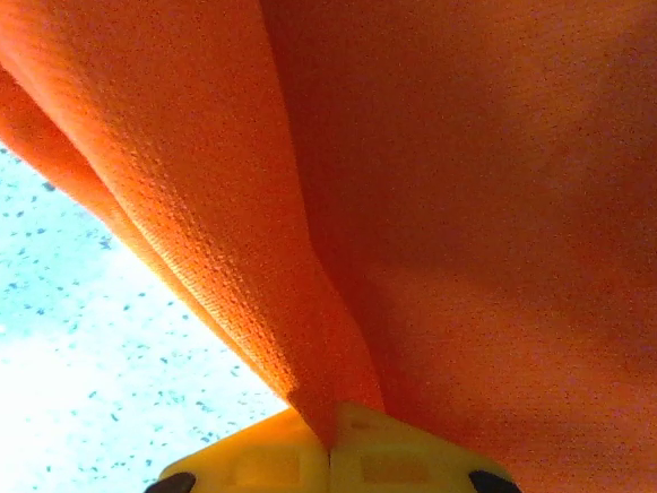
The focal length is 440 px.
1. At what distance from the camera does the spot at (x=228, y=296) appear? Reply in plain English.
The spot at (x=228, y=296) lies at roughly 76 millimeters from the camera.
2. In this picture, how far from the camera is the spot at (x=356, y=176)? Reply in plain English.
In this image, the depth of the spot at (x=356, y=176) is roughly 119 millimeters.
3. Let me know the depth of the spot at (x=343, y=149). Reply in plain English.
Measured from the camera, the spot at (x=343, y=149) is 117 millimeters away.
4. What's the spatial distance between the spot at (x=614, y=5) and the spot at (x=228, y=296)? Reply in plain English.
The straight-line distance between the spot at (x=614, y=5) and the spot at (x=228, y=296) is 105 millimeters.
5. For this image, determine the depth of the spot at (x=398, y=208). Reply in plain English.
Looking through the camera, the spot at (x=398, y=208) is about 120 millimeters away.
6. What's the distance to the spot at (x=383, y=195) from the camera position? Reply in plain English.
The camera sees the spot at (x=383, y=195) at a depth of 119 millimeters.
7. If I'm looking through this camera, how far away is the spot at (x=293, y=139)? Reply in plain English.
From where the picture was taken, the spot at (x=293, y=139) is about 116 millimeters away.
